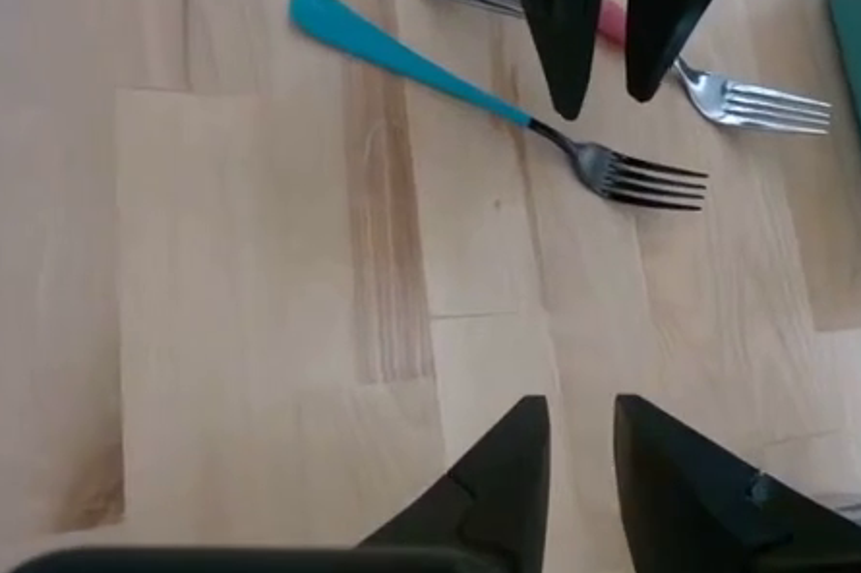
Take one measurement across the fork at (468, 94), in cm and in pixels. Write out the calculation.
Real size ≈ 17.9 cm
Edges: (291, 8), (700, 208)
Size in the image = sqrt((700 - 291)^2 + (208 - 8)^2) = 455 px
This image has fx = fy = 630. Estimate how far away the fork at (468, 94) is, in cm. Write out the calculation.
Distance from the camera = focal length * real size / size in the image = 630 * 17.9 / 455 = 24.8 cm
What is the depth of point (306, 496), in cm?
18.5
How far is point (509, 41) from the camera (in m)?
0.26
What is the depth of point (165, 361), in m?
0.18
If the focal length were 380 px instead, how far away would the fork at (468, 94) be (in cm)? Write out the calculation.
Distance from the camera = focal length * real size / size in the image = 380 * 17.9 / 455 = 14.9 cm
